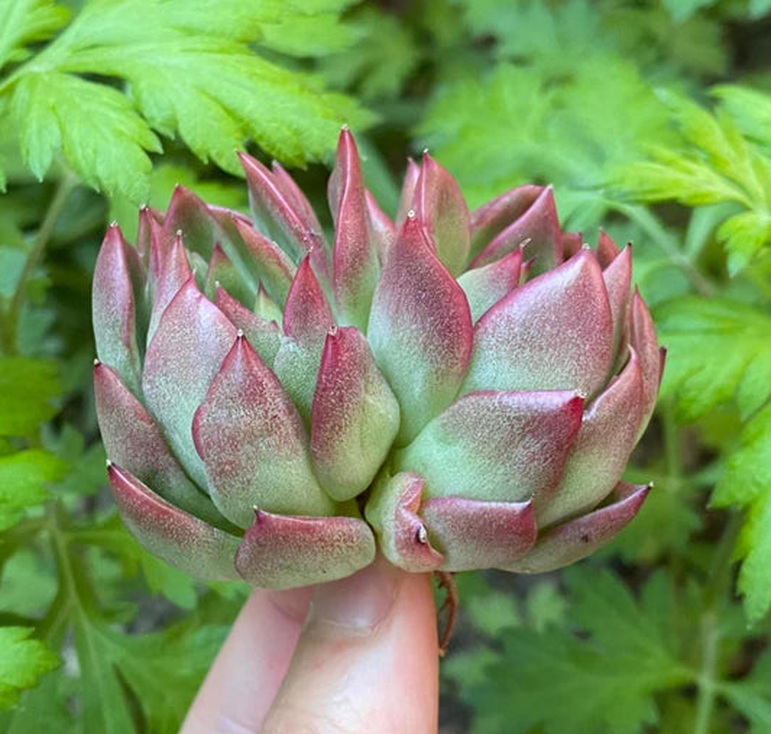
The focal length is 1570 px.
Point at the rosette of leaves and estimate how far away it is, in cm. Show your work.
Position in the image: (368, 381)
Edges: (99, 372), (654, 390)
Span in the image = √((654 − 99)² + (390 − 372)²) = 555 px
Real span ≈ 7.4 cm
Depth = focal length × real span / span in the image = 1570 × 7.4 / 555 = 20.9 cm
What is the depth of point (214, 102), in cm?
26.1
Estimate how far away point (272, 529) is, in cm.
20.0
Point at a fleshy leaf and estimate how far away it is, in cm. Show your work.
Position in the image: (420, 330)
Edges: (414, 217), (423, 426)
Span in the image = √((423 − 414)² + (426 − 217)²) = 209 px
Real span ≈ 2.8 cm
Depth = focal length × real span / span in the image = 1570 × 2.8 / 209 = 21.0 cm
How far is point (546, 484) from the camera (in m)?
0.205
